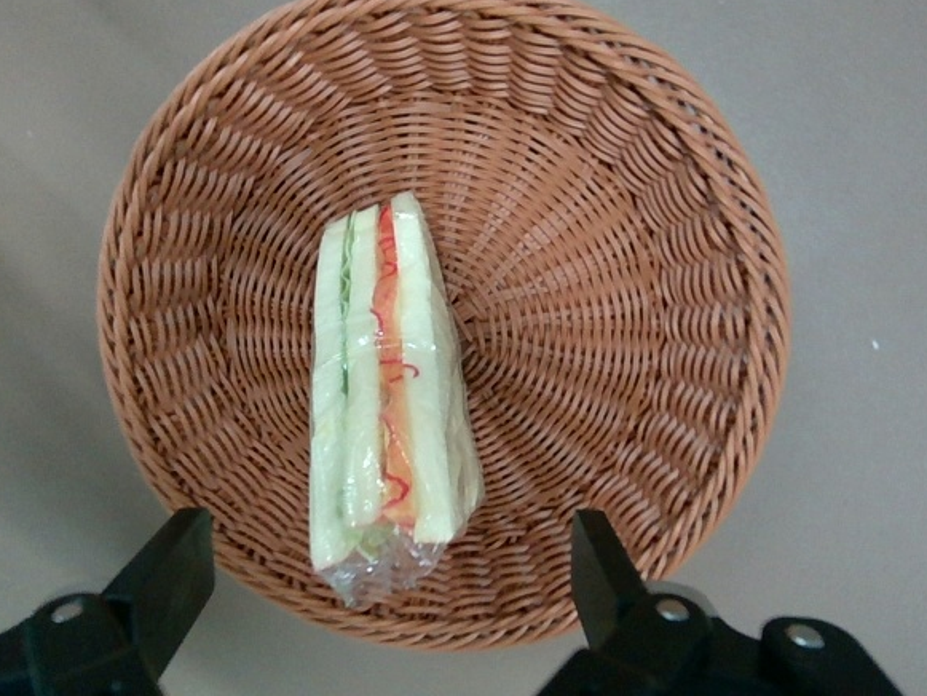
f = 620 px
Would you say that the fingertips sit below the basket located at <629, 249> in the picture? Yes.
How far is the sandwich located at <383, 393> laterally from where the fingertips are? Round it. Left: 1 cm.
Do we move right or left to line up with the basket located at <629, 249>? Right.
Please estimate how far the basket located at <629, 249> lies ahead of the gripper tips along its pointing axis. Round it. Around 13 cm.
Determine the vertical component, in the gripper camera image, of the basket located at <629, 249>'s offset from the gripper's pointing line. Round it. Up: 6 cm.
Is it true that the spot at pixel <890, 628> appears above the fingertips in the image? No.
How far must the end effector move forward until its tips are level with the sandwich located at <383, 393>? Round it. Around 6 cm.
